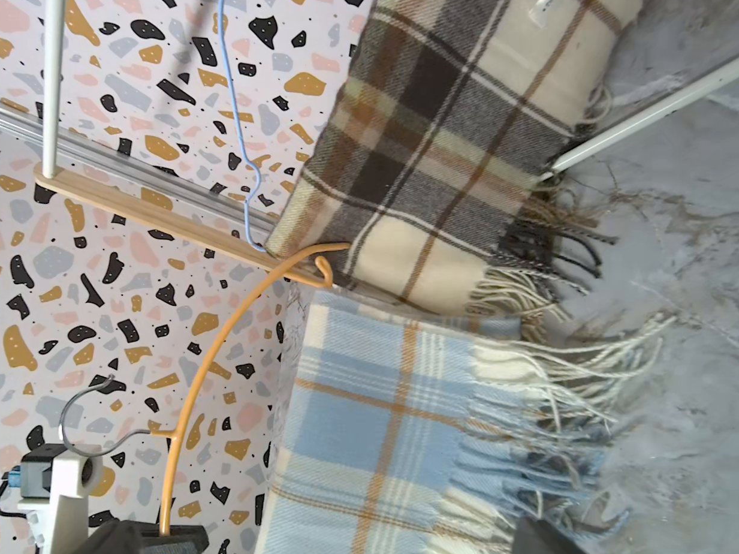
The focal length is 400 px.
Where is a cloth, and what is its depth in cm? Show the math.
Location: (446, 434)
Endpoints: (281, 450), (565, 517)
Size in pixels = √((565 - 281)² + (517 - 450)²) = 292 px
True size ≈ 25.2 cm
Distance = focal length · true size / size in pixels = 400 · 25.2 / 292 = 34.5 cm
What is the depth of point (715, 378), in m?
0.286
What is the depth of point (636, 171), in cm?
35.9
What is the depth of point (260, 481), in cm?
85.1
